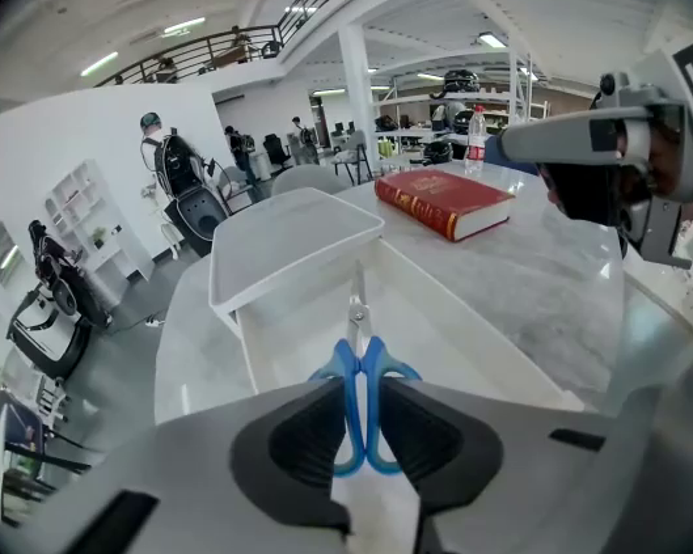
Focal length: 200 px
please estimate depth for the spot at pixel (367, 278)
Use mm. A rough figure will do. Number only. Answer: 247
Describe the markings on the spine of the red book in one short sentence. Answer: The spine has gold-coloured lettering and decoration.
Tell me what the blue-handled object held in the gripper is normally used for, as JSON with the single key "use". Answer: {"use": "cutting"}
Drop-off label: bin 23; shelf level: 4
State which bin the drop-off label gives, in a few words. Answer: Bin 23
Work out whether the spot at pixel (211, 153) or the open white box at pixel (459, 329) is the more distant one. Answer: spot at pixel (211, 153)
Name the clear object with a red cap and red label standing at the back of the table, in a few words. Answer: A plastic drink bottle
